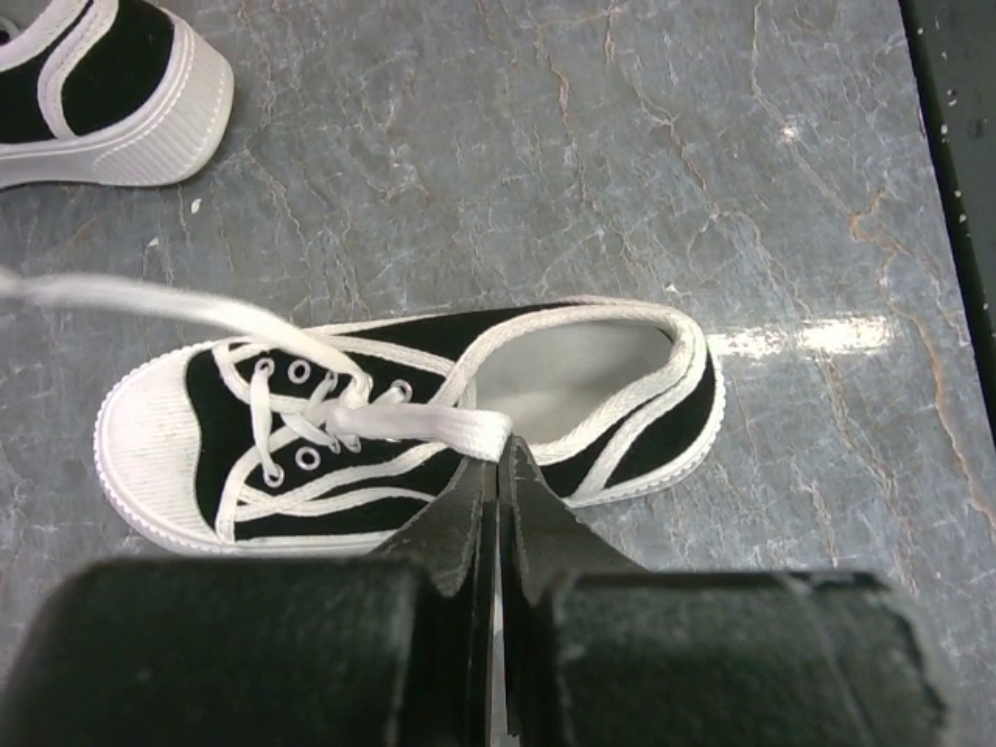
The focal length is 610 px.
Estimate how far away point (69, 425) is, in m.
0.282
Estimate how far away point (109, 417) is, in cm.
23.7
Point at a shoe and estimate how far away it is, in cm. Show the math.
Pixel: (285, 439)
Endpoints: (100, 412), (713, 439)
Size in the image = √((713 - 100)² + (439 - 412)²) = 614 px
True size ≈ 23.4 cm
Distance from the camera = focal length · true size / size in the image = 610 · 23.4 / 614 = 23.2 cm
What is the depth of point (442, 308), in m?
0.280
